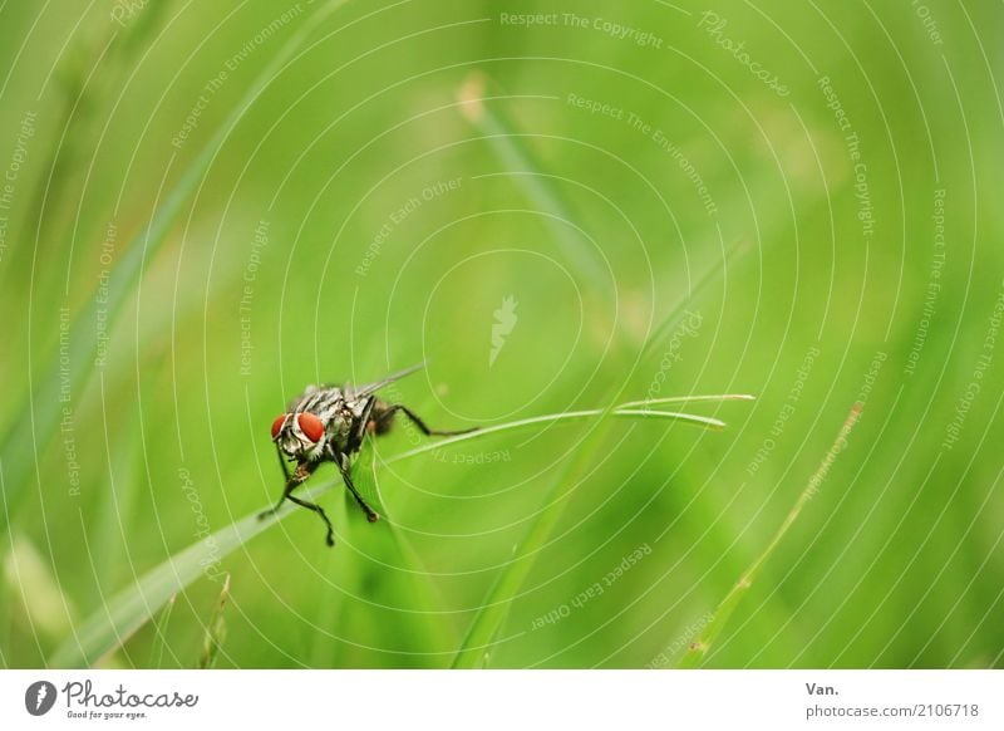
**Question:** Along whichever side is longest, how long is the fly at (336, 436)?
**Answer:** 1.3 cm

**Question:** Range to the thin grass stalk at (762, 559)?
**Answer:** 8.0 cm

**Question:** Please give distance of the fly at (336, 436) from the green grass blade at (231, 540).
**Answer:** 0.9 cm

